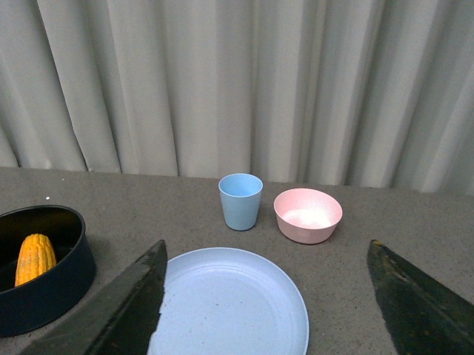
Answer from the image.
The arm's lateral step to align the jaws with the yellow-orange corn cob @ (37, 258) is 29.7 cm left.
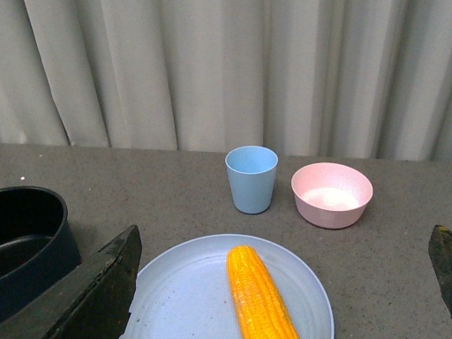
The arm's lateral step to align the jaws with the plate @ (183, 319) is 8.1 cm left.
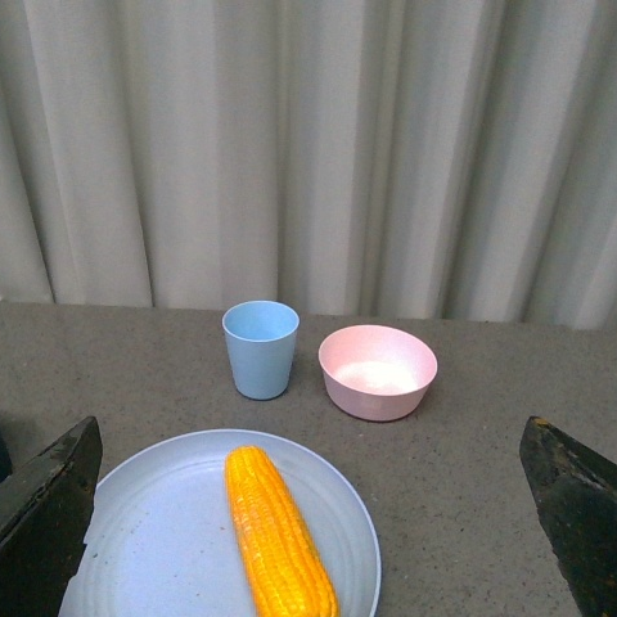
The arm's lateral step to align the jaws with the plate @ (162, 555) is 8.0 cm left.
